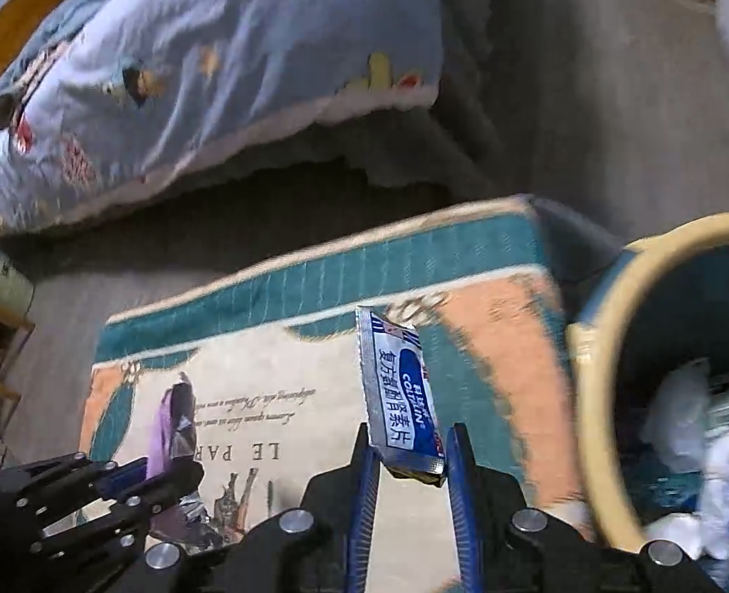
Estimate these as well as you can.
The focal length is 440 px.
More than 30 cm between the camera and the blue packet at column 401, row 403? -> No
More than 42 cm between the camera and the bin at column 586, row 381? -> No
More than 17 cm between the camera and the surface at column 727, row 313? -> Yes
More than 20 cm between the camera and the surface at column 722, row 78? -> Yes
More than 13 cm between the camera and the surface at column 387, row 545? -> Yes
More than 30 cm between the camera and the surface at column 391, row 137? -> Yes
